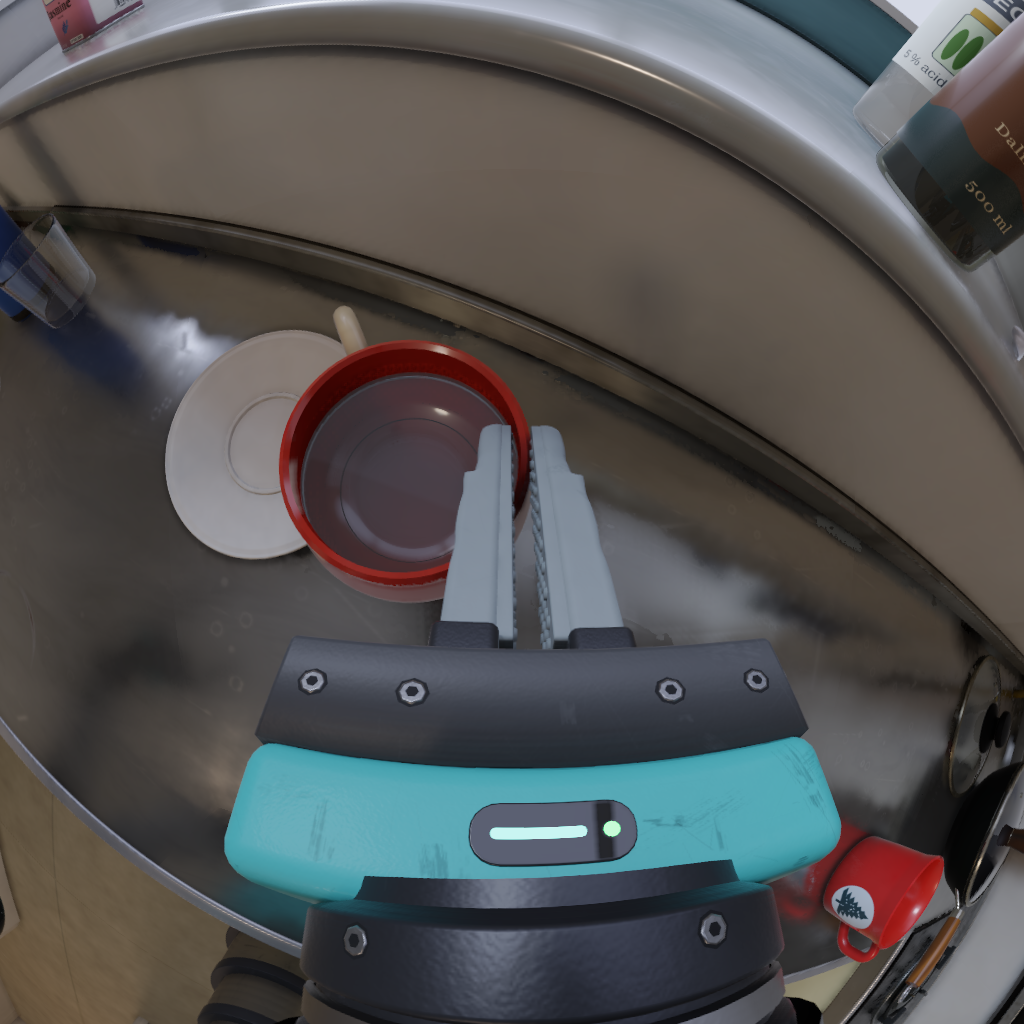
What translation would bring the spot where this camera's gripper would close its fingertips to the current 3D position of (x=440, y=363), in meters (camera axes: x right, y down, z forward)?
(-0.032, -0.034, 0.000)

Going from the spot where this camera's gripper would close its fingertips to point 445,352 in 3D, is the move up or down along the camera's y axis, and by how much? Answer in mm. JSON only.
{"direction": "up", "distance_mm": 35}

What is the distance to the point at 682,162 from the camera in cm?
12.6

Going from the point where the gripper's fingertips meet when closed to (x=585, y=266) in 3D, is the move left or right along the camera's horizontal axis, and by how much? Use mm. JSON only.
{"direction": "right", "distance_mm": 36}

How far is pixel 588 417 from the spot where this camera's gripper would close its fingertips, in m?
0.135

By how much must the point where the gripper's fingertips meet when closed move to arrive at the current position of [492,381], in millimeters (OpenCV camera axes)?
(-10, -23, -9)

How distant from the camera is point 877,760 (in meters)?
0.274

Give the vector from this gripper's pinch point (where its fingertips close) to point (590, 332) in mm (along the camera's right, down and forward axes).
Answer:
(47, -88, 91)

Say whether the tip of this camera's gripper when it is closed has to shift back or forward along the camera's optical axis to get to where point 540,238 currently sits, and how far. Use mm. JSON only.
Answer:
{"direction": "forward", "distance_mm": 32}

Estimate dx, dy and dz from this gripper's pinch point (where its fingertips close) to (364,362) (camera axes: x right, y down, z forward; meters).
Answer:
(-0.060, -0.032, -0.010)

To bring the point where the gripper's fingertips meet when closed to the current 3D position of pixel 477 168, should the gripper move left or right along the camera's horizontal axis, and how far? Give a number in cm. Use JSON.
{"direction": "left", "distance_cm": 2.0}

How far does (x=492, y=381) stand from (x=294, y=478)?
0.269 ft

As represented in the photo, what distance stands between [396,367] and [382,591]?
0.303 feet

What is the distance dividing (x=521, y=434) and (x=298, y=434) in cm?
8.4

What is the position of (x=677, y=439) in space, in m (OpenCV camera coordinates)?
(0.118, -0.052, 0.294)

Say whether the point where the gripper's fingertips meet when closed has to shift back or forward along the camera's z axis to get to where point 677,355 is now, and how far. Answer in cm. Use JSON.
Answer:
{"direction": "forward", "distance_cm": 7.6}

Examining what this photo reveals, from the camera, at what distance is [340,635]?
235 mm

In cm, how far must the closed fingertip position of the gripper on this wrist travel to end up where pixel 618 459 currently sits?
13.6

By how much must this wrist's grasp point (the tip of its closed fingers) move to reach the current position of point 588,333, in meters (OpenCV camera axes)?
(0.046, -0.088, 0.093)

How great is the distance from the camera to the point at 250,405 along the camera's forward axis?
0.801ft
